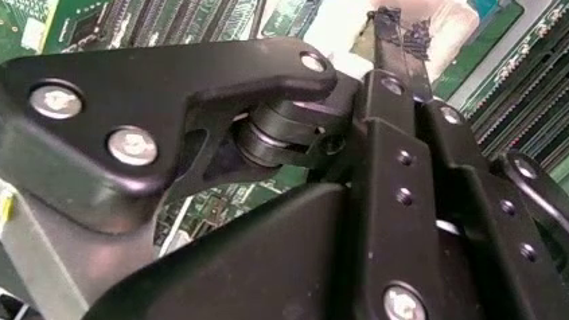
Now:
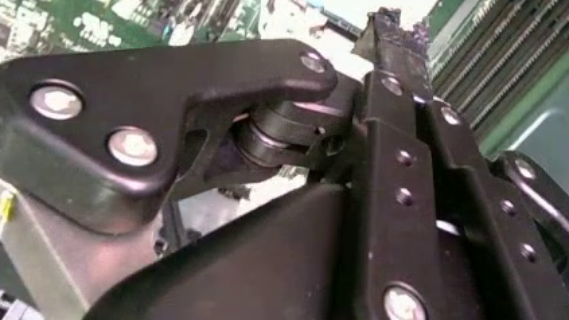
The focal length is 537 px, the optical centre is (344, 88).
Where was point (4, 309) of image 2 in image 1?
out of view
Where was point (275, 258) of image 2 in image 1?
on the gripper
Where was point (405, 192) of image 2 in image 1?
on the gripper
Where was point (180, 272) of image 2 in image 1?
on the gripper
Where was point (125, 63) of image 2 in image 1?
on the gripper
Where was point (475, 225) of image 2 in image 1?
on the gripper
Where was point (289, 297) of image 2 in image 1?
on the gripper
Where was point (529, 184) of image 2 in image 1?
on the gripper
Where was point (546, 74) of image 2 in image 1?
out of view
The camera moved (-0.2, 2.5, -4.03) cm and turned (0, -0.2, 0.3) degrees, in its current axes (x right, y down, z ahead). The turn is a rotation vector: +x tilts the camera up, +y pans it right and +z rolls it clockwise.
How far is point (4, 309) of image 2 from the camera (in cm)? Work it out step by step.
Same point in image 1: out of view, so can't triangulate
Depth by eye ≈ 23.8 cm
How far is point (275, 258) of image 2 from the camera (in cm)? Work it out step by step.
Same point in image 1: it moves with the camera, so can't triangulate
Depth by eye ≈ 6.8 cm
